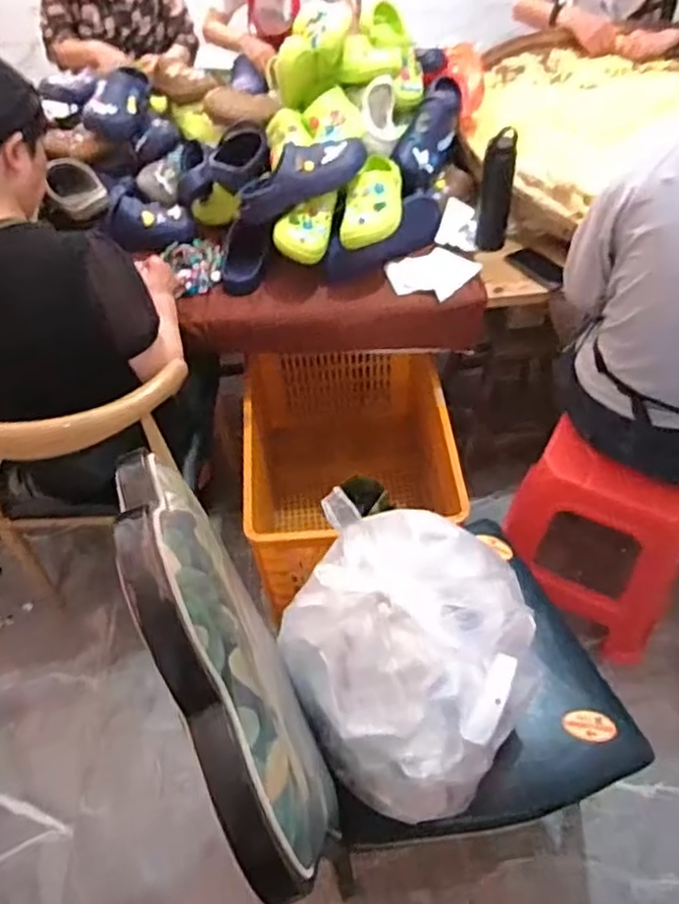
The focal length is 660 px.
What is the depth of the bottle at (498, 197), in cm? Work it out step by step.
Endpoints: (503, 128), (488, 252)
Actual size ≈ 28.7 cm
Size in the image = √((503 - 488)² + (252 - 128)²) = 125 px
Distance from the camera = focal length · actual size / size in the image = 660 · 28.7 / 125 = 151.5 cm
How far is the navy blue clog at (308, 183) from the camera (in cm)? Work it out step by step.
Endpoints: (239, 208), (365, 144)
Actual size ≈ 30.6 cm
Size in the image = √((365 - 239)² + (208 - 144)²) = 141 px
Distance from the camera = focal length · actual size / size in the image = 660 · 30.6 / 141 = 143.2 cm
